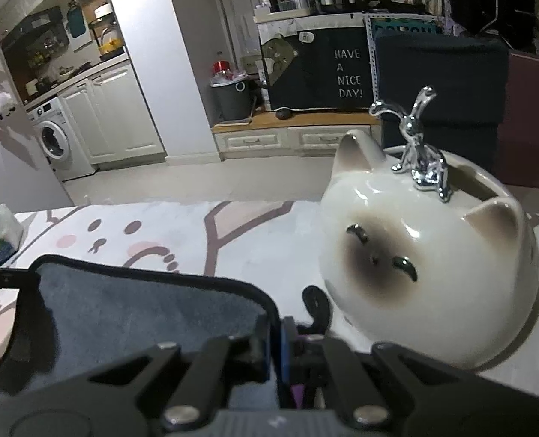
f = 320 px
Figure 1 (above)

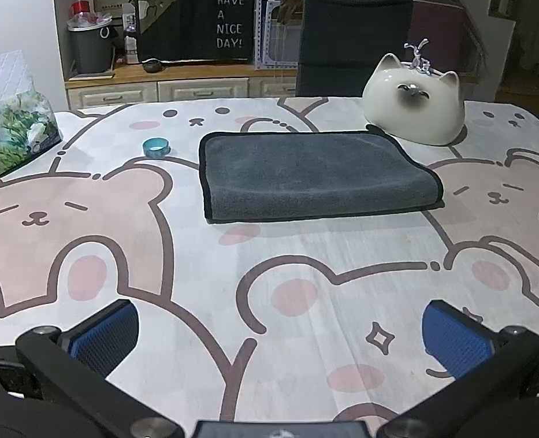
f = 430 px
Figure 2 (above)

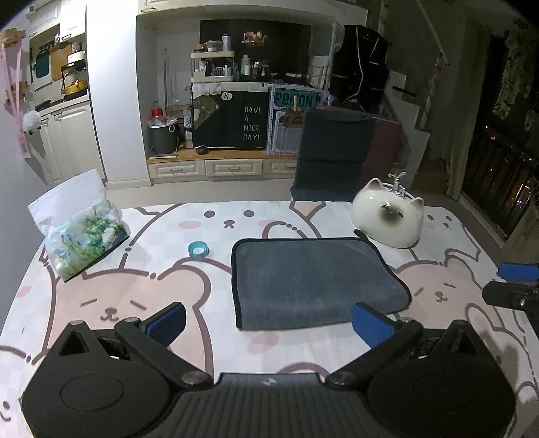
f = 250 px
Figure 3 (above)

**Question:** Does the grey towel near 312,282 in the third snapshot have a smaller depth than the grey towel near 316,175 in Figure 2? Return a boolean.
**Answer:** true

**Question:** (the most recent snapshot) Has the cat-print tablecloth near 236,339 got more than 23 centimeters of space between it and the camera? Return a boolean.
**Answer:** true

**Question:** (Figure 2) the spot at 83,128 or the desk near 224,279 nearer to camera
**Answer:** desk near 224,279

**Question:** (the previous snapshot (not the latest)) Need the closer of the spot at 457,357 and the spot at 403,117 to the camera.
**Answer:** spot at 457,357

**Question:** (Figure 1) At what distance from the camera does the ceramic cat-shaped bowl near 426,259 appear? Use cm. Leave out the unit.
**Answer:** 14

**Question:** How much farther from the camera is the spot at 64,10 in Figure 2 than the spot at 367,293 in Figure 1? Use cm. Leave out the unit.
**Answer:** 172

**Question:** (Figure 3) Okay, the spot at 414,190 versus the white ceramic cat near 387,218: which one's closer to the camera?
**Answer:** white ceramic cat near 387,218

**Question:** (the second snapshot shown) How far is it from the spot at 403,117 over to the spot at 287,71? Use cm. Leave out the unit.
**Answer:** 170

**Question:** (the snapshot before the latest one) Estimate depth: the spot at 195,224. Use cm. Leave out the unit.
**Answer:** 49

